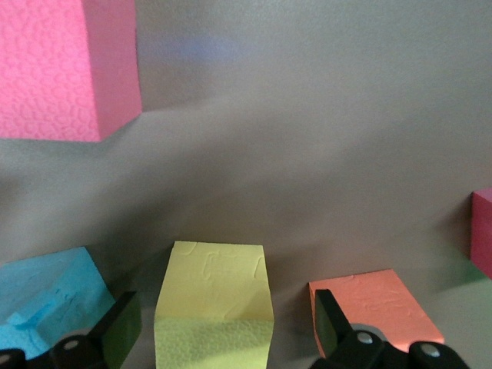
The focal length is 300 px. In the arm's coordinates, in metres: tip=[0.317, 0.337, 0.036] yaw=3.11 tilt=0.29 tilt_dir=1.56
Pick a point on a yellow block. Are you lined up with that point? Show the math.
Yellow block: at (215, 307)
Going straight down, the gripper lands at: (228, 294)
Gap right in the image ≈ -0.006 m
Gap up in the image ≈ 0.002 m
Image right, in the arm's axes = (cos(yaw), sin(yaw)) = (cos(3.11), sin(3.11)) = (-1.000, 0.032)
Image up, in the arm's axes = (-sin(yaw), cos(yaw)) = (-0.032, -1.000)
Move = gap right × image right + gap up × image up = -0.006 × (-1.000, 0.032) + 0.002 × (-0.032, -1.000) = (0.006, -0.002) m
Target = tip + move = (0.317, 0.337) + (0.006, -0.002) = (0.323, 0.335) m
Length of the move = √(0.006² + (-0.002)²) = 0.006 m
Lined up (within 0.02 m)? 0.006 < 0.02, so yes
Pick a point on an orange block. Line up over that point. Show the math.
Orange block: at (373, 304)
Going straight down, the gripper lands at: (228, 294)
Gap right in the image ≈ 0.092 m
Gap up in the image ≈ -0.026 m
Image right, in the arm's axes = (cos(yaw), sin(yaw)) = (cos(3.11), sin(3.11)) = (-1.000, 0.032)
Image up, in the arm's axes = (-sin(yaw), cos(yaw)) = (-0.032, -1.000)
Move = gap right × image right + gap up × image up = 0.092 × (-1.000, 0.032) + (-0.026) × (-0.032, -1.000) = (-0.091, 0.029) m
Target = tip + move = (0.317, 0.337) + (-0.091, 0.029) = (0.226, 0.366) m
Length of the move = √((-0.091)² + 0.029²) = 0.096 m
Already lined up (within 0.02 m)? 0.096 ≥ 0.02, so no
